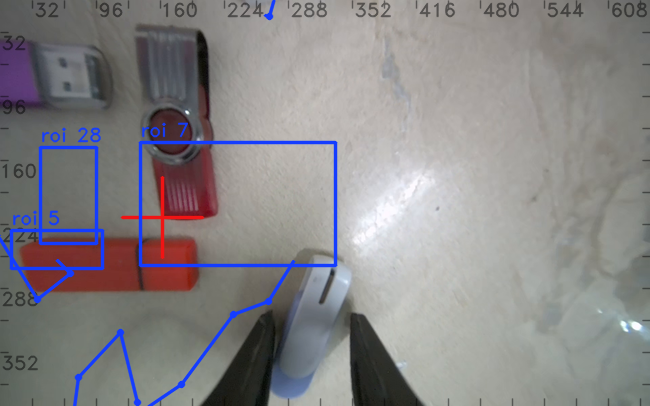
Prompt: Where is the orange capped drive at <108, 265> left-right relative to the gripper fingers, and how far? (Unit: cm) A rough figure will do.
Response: Estimate: 7 centimetres to the left.

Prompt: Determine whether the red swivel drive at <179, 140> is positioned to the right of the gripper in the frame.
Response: Nope.

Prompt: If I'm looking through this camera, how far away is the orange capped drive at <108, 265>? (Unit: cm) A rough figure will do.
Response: 8 centimetres from the camera.

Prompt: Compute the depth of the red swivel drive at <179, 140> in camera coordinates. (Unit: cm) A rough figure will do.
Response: It's roughly 7 centimetres from the lens.

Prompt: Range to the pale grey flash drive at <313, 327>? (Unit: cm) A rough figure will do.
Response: It's roughly 8 centimetres from the lens.

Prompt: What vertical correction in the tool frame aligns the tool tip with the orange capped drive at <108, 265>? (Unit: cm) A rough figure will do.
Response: Moving 4 centimetres up aligns it.

